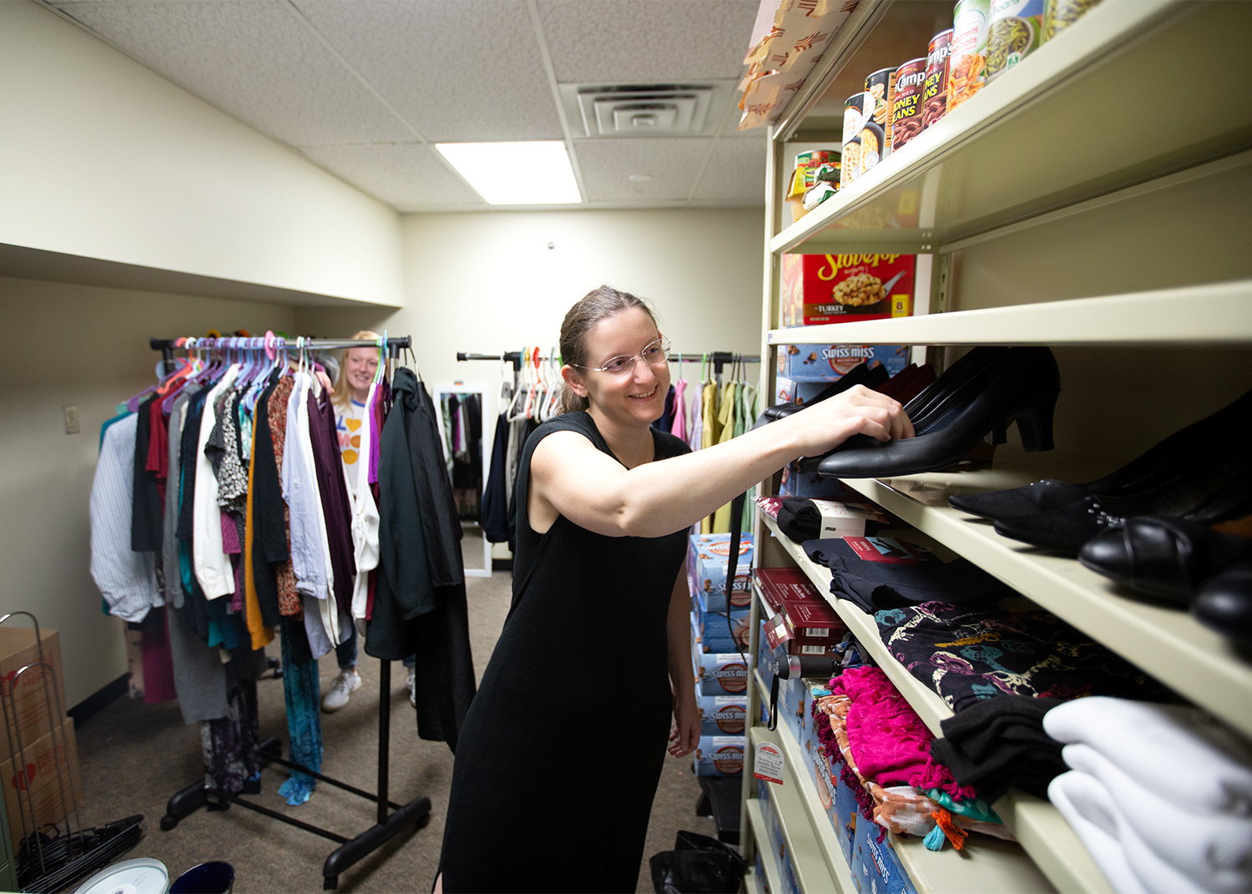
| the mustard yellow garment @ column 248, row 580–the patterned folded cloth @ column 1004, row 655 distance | 5 ft. |
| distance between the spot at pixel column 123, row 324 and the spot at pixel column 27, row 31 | 4 ft. |
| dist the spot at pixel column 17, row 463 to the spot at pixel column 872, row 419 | 8 ft. |
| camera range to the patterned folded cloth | 2 ft. |
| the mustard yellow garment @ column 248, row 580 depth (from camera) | 5 ft. |
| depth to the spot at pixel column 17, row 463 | 6 ft. |
